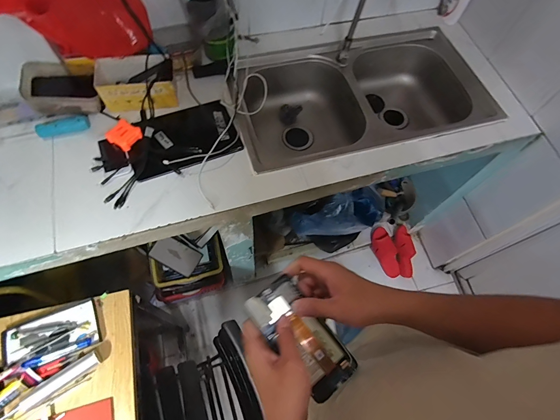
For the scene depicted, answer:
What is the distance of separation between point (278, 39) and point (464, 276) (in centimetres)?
124.9

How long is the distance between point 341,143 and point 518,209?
66.5 centimetres

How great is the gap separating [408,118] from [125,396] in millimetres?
1144

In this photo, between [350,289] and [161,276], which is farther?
[161,276]

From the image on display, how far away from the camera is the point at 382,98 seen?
3.725 feet

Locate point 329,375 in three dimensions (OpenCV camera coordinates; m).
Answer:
(0.065, 0.215, 0.408)

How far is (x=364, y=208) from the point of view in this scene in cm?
117.5

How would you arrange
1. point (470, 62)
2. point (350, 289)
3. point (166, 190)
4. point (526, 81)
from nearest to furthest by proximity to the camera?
point (350, 289), point (166, 190), point (470, 62), point (526, 81)

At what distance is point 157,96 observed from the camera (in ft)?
2.668

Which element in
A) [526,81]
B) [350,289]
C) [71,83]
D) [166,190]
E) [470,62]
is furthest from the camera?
[526,81]

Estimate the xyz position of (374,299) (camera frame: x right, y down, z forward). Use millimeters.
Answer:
(113, 108, 379)

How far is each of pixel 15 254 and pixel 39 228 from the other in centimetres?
7.3

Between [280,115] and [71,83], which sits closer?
[71,83]

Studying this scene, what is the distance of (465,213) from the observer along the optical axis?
125.0cm

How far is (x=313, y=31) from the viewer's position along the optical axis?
1031 mm

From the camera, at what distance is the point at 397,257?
1439 millimetres

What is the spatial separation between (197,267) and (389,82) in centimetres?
96.5

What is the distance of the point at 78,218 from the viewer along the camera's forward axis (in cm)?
71.4

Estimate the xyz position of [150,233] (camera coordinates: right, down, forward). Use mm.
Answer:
(-307, 56, 743)

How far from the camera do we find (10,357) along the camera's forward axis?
2.184 feet

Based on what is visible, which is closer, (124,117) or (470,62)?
(124,117)

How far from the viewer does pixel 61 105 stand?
791 mm

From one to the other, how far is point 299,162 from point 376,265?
0.857 m
